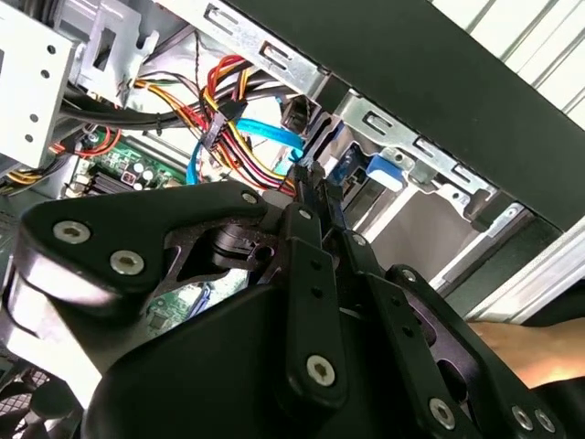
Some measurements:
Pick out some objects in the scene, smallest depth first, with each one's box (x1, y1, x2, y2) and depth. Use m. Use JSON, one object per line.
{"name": "silver metal bracket", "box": [157, 0, 328, 99], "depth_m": 0.130}
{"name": "silver metal bracket", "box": [0, 2, 73, 167], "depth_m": 0.140}
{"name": "silver metal bracket", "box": [335, 91, 496, 214], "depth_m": 0.145}
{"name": "blue plastic latch", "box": [367, 155, 404, 192], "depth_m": 0.165}
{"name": "silver metal bracket", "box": [430, 203, 526, 291], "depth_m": 0.183}
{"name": "black cable", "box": [60, 71, 294, 130], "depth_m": 0.213}
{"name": "silver metal bracket", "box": [56, 0, 159, 106], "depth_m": 0.238}
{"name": "black cable", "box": [144, 24, 195, 64], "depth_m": 0.266}
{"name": "multicolored wire bundle", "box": [0, 127, 122, 196], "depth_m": 0.275}
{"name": "green circuit board", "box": [89, 133, 186, 188], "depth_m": 0.322}
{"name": "green circuit board", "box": [147, 285, 201, 337], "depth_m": 0.415}

